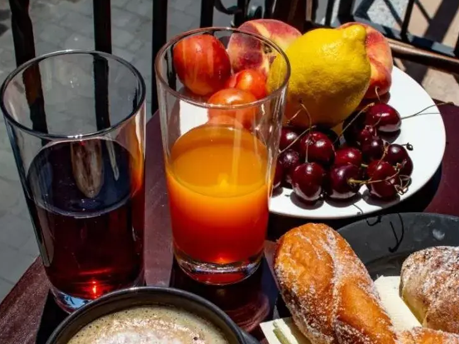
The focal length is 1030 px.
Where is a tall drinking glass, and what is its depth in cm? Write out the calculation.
Pixel: (80, 167)
Edges: (66, 51), (97, 297)
Span in the image = sqrt((97 - 66)**2 + (297 - 51)**2) = 248 px
Physical span ~ 14.1 cm
Distance = focal length * physical span / span in the image = 1030 * 14.1 / 248 = 58.6 cm
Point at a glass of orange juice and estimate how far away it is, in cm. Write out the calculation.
Pixel: (218, 148)
Edges: (218, 27), (220, 282)
Span in the image = sqrt((220 - 218)**2 + (282 - 27)**2) = 255 px
Physical span ~ 15.2 cm
Distance = focal length * physical span / span in the image = 1030 * 15.2 / 255 = 61.4 cm
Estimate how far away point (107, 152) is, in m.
0.574
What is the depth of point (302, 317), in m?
0.589
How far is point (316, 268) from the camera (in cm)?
59.7
